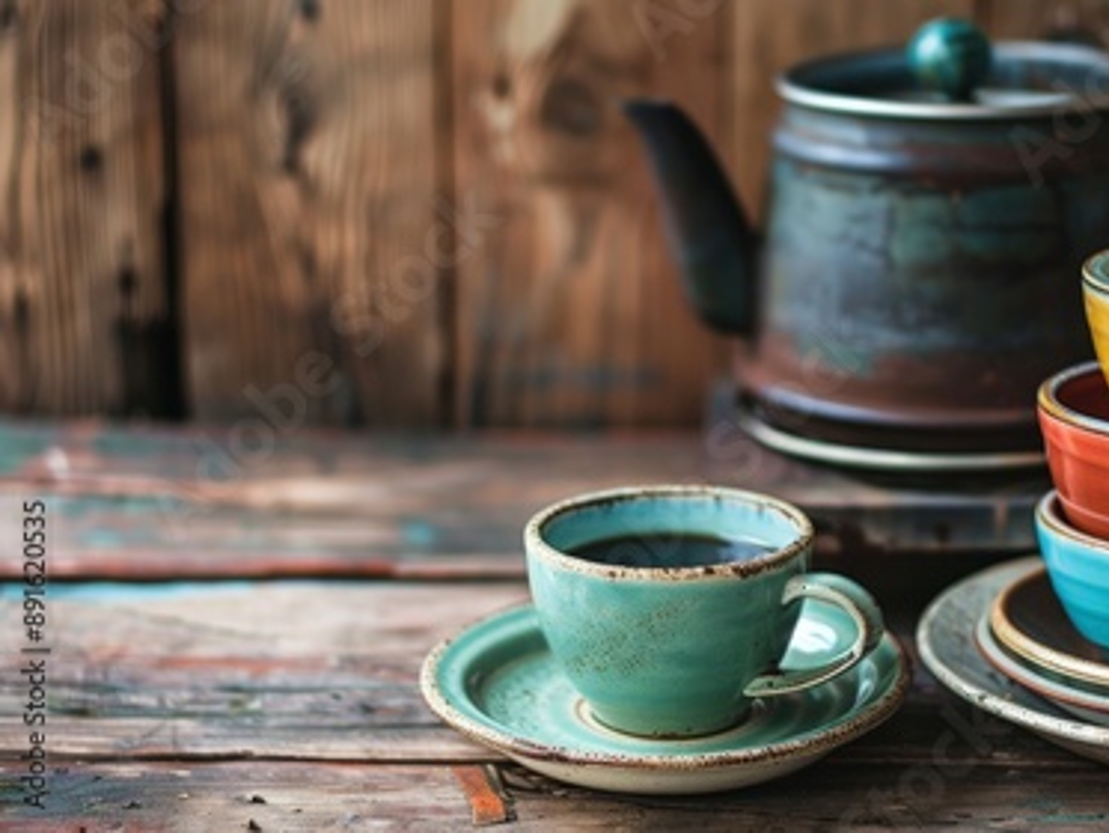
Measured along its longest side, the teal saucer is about 0.149 m.
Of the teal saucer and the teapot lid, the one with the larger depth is the teapot lid.
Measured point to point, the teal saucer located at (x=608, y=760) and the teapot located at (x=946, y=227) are 0.257 m apart.
